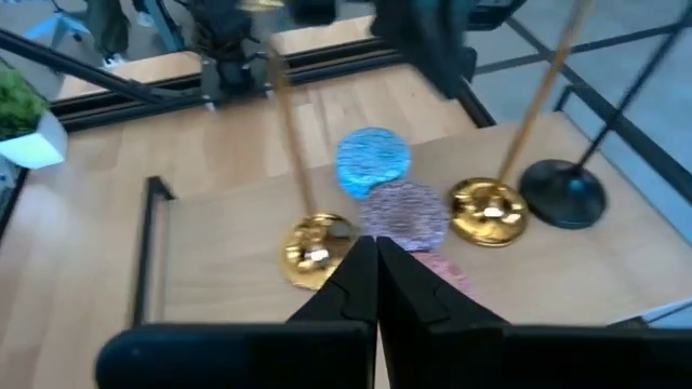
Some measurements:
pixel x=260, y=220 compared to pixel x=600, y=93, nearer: pixel x=260, y=220
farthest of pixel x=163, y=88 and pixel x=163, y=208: pixel x=163, y=88
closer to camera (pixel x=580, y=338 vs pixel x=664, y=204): pixel x=580, y=338
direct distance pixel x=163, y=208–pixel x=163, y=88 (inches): 17
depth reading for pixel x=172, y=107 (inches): 24
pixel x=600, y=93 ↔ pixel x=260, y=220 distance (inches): 84
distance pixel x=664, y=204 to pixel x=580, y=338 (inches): 14
